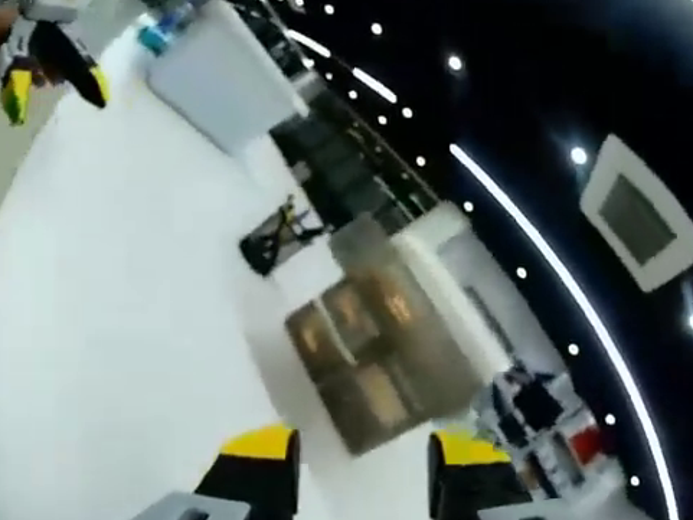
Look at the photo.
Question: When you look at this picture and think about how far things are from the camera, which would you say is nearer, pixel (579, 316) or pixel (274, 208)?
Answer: Pixel (274, 208).

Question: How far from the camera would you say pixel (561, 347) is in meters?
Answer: Roughly 4.22 metres.

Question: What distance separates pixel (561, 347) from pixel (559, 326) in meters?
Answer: Roughly 0.52 metres.

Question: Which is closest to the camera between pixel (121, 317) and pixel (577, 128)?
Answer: Pixel (121, 317).

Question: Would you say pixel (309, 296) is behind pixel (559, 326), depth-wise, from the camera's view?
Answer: No.

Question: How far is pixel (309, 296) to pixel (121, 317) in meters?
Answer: Roughly 0.47 metres.

